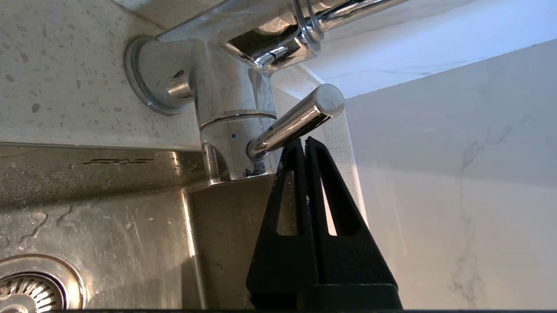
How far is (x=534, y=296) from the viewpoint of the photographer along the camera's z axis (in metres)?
0.453

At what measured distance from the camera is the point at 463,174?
49.3cm

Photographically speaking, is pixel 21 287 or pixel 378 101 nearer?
pixel 21 287

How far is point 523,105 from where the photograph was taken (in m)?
0.462

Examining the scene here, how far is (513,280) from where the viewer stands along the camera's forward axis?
0.463m

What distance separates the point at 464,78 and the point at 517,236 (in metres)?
0.283

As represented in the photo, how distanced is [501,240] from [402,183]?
0.181 metres

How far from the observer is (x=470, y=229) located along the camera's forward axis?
0.488 metres

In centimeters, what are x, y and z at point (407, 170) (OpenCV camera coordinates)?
(24.8, 1.7, 52.8)

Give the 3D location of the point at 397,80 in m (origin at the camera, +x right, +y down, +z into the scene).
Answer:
(0.223, -0.149, 0.512)

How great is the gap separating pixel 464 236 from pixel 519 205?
100 millimetres

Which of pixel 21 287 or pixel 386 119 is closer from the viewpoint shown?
pixel 21 287

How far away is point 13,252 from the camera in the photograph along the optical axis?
302 mm

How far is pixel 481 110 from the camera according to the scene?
484mm

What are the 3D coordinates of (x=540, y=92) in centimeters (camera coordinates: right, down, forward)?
(43.4, -11.3, 45.3)

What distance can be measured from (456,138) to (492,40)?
0.542 ft

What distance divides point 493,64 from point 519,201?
237 mm

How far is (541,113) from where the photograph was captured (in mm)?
453

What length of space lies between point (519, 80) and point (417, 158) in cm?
20.4

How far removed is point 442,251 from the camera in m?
0.504
